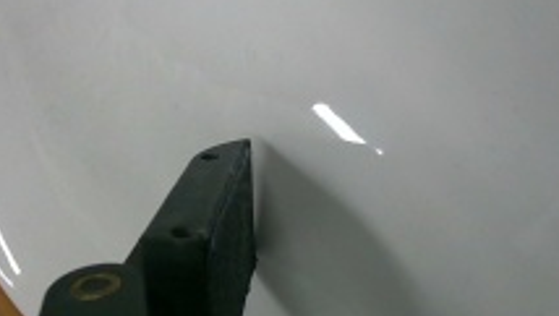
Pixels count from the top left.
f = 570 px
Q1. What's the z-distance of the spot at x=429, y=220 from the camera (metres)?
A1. Depth: 0.082 metres.

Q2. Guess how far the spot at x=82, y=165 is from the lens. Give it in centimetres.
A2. Roughly 13.4 centimetres from the viewpoint.

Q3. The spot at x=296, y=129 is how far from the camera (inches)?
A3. The depth is 3.8 inches.

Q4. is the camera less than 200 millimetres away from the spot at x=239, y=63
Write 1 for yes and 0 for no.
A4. 1

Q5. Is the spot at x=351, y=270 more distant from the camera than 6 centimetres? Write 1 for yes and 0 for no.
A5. 1

